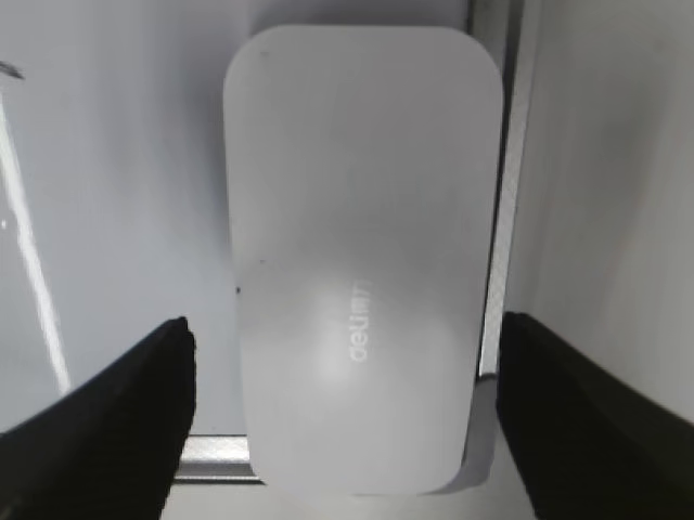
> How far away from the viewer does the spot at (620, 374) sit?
7.5 inches
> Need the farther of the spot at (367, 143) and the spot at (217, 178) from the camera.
the spot at (217, 178)
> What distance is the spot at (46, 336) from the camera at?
7.1 inches
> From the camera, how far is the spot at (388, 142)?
4.9 inches
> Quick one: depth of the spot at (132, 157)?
6.2 inches
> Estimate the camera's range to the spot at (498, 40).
5.6 inches
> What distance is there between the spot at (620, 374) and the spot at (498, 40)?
5.0 inches
